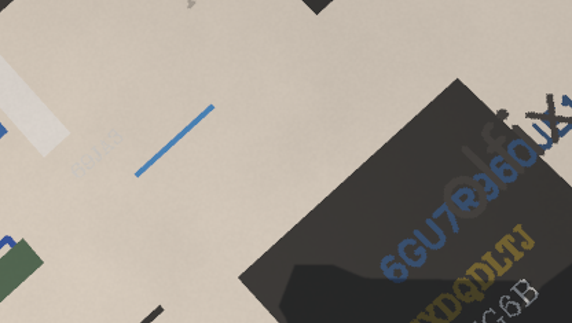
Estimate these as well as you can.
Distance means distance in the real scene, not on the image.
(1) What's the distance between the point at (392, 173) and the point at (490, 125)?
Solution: About 22 mm
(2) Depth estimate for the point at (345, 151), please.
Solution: About 176 mm
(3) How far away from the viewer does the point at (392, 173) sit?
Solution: About 175 mm
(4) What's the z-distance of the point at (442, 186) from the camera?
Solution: About 174 mm
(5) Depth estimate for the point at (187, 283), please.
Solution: About 170 mm
